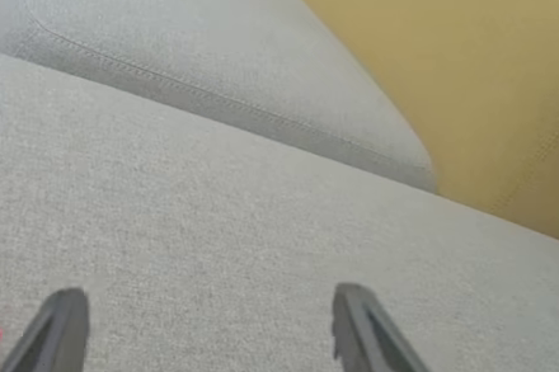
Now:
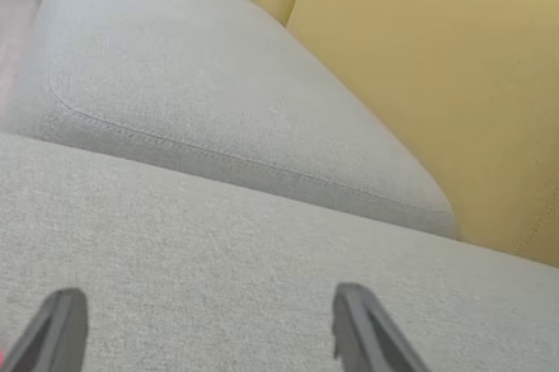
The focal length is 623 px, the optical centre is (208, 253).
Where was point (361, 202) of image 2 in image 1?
[343, 151]
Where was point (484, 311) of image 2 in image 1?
[464, 264]
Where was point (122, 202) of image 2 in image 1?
[98, 125]
